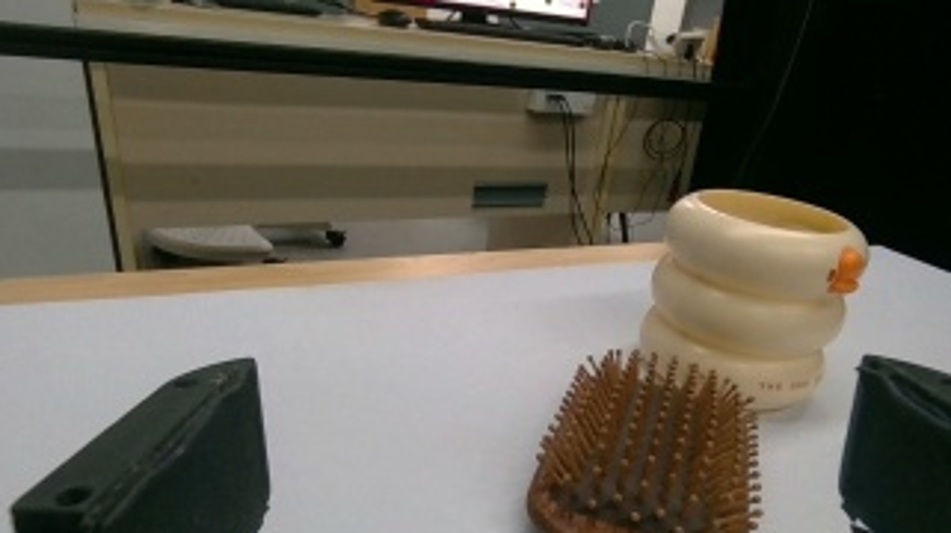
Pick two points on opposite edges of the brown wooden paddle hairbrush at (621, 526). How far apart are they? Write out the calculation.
Physical size ≈ 8.1 cm
Opposite edges: (541, 531), (754, 518)
Size in pixels = √((754 - 541)² + (531 - 518)²) = 213 px
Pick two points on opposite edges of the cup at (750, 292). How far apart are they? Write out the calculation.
Physical size ≈ 9.4 cm
Opposite edges: (663, 258), (839, 328)
Size in pixels = √((839 - 663)² + (328 - 258)²) = 189 px
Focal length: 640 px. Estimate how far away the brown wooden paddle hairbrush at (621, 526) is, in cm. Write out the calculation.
Distance = focal length × physical size / size in pixels = 640 × 8.1 / 213 = 24.3 cm
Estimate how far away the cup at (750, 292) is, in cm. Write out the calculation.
Distance = focal length × physical size / size in pixels = 640 × 9.4 / 189 = 31.8 cm
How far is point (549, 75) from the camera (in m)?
1.227
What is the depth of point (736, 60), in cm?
143.5
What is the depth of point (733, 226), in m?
0.307
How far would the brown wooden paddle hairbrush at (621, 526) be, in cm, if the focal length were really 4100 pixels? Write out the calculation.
Distance = focal length × physical size / size in pixels = 4100 × 8.1 / 213 = 155.9 cm
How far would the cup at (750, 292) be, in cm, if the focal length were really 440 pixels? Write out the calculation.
Distance = focal length × physical size / size in pixels = 440 × 9.4 / 189 = 21.9 cm
